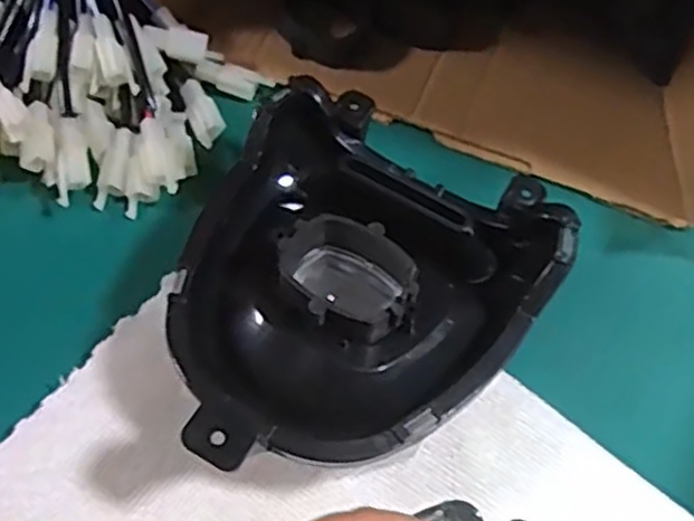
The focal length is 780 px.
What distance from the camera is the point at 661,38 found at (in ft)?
1.228

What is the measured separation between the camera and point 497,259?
0.305 metres

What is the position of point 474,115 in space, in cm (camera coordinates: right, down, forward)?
(6.3, -7.1, 38.0)

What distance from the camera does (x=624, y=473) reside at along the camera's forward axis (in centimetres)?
28.6

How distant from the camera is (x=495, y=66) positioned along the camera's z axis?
393 mm

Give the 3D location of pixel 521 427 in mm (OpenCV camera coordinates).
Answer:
(67, 64, 295)

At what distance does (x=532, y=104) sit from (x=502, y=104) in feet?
0.050

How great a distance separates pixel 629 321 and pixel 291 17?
0.702 ft

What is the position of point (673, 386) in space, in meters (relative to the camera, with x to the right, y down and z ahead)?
(0.137, 0.053, 0.320)

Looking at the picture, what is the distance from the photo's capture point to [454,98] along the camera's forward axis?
383 millimetres

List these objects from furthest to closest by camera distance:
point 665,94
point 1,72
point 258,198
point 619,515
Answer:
point 665,94
point 1,72
point 258,198
point 619,515

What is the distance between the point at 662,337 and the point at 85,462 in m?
0.239

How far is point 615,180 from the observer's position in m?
0.363

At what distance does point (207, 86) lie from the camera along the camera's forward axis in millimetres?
378

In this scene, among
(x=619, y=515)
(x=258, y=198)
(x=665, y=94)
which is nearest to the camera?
(x=619, y=515)

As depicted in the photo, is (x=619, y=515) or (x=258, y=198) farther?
(x=258, y=198)

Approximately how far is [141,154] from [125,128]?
0.021 metres

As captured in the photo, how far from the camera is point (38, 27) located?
13.67 inches

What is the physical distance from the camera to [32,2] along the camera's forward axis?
0.351 metres

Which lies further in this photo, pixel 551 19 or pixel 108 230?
pixel 551 19

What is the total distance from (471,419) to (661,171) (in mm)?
161

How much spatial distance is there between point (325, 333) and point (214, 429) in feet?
0.185

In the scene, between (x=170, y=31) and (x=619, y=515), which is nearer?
(x=619, y=515)
